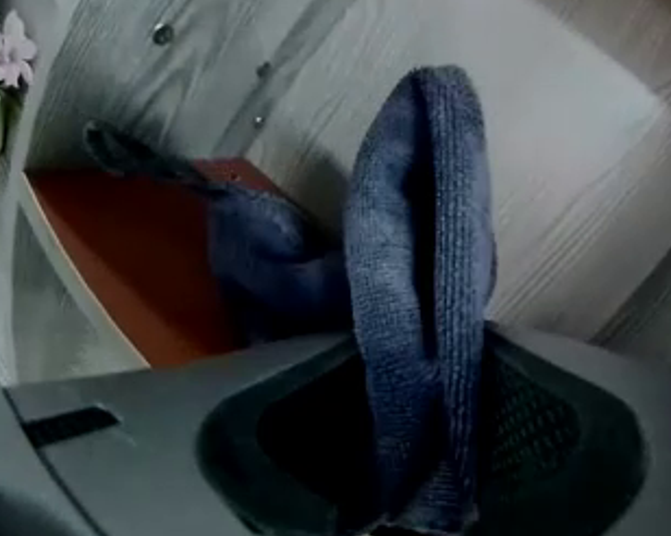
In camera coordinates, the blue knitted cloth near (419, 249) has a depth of 0.082 m.
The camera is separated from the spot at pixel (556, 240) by 0.161 m.
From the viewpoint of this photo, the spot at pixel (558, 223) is 0.157 m away.
